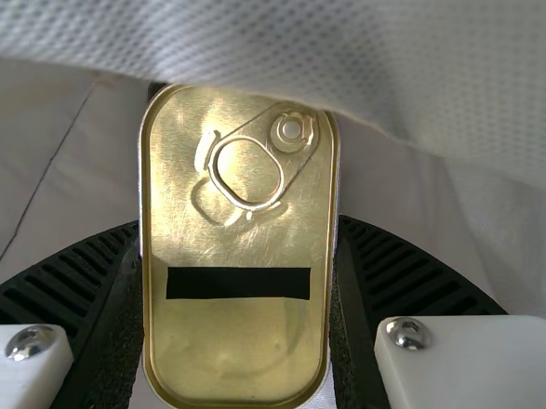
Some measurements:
closest to cam between the spot at [193, 270] and the spot at [21, 307]?
Answer: Comparing how far the spot at [193, 270] and the spot at [21, 307] are from the camera, the nearer is the spot at [21, 307].
Can you tell if the spot at [189, 92] is more than 9 inches away from the camera?
Answer: nope
distance from camera to the spot at [202, 297] in inches? Round it.
Answer: The depth of the spot at [202, 297] is 4 inches.
Let me check the distance from the spot at [202, 297] to the spot at [257, 139]. (Unit: inches) Round it.
Answer: The distance of the spot at [202, 297] from the spot at [257, 139] is about 2 inches.
